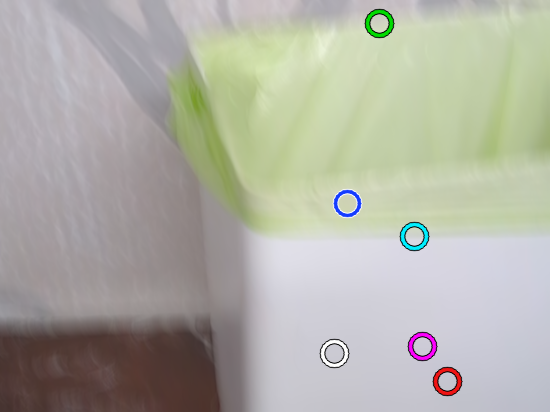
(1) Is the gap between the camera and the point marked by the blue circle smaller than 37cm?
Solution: Yes.
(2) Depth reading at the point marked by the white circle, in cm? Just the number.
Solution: 23.5
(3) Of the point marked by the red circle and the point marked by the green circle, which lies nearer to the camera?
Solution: point marked by the red circle
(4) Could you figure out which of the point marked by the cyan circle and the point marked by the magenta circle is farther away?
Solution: point marked by the magenta circle
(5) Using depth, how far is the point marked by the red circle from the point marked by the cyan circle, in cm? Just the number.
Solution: 9.5
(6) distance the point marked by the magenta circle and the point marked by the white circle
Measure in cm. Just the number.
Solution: 4.2
